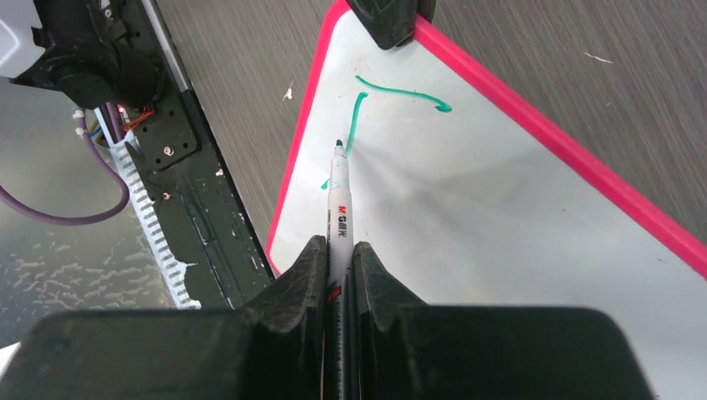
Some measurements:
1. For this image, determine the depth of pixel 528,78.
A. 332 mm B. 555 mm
A
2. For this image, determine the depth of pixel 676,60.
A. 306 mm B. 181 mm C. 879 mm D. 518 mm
A
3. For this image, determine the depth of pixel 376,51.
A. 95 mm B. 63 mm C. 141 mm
C
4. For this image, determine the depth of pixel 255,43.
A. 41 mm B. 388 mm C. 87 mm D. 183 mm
B
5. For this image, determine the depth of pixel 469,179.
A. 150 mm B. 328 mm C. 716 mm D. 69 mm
A
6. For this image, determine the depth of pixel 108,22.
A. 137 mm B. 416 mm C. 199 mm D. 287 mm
B
